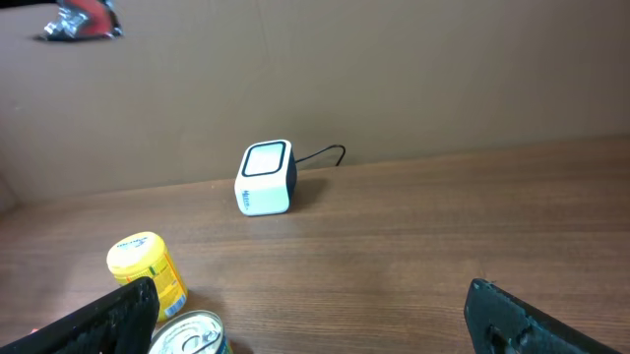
> Moving a pointer leftward across the image, is the yellow jar reached after the white barcode scanner?
A. no B. yes
B.
> When the wrist drifts right in the image from above the white barcode scanner, is it going away from or toward the yellow jar?
A. toward B. away from
B.
